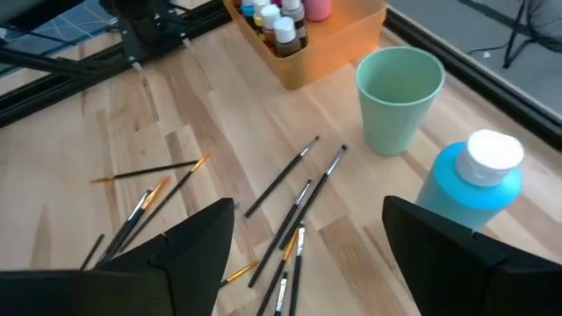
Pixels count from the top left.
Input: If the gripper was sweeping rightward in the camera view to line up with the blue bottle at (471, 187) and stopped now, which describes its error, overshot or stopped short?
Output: Stopped short
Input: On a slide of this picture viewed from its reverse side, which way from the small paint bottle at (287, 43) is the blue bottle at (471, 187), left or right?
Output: Left
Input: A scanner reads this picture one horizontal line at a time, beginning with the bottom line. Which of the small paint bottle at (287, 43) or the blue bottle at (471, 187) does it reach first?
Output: The blue bottle
